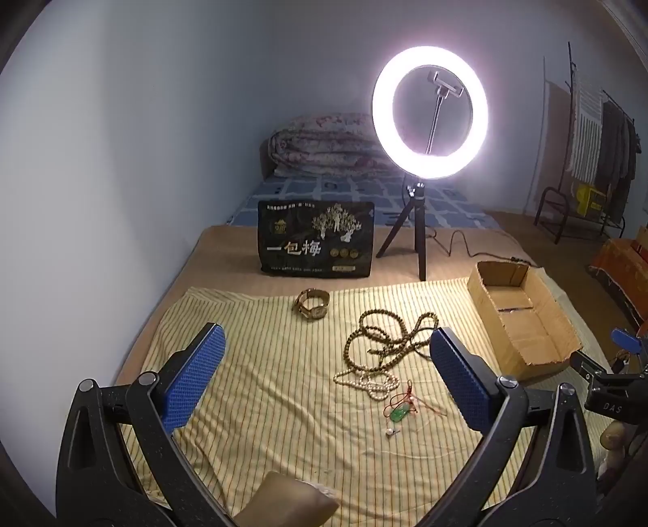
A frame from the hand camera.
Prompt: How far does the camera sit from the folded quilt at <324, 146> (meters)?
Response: About 1.124 m

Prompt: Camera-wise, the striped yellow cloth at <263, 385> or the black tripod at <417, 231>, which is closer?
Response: The striped yellow cloth

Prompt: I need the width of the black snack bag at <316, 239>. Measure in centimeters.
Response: About 15.5 cm

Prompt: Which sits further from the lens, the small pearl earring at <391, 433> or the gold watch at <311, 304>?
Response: The gold watch

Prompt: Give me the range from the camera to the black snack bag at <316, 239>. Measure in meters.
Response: About 0.501 m

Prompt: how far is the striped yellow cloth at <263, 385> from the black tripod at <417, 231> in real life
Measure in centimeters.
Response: About 40.3 cm

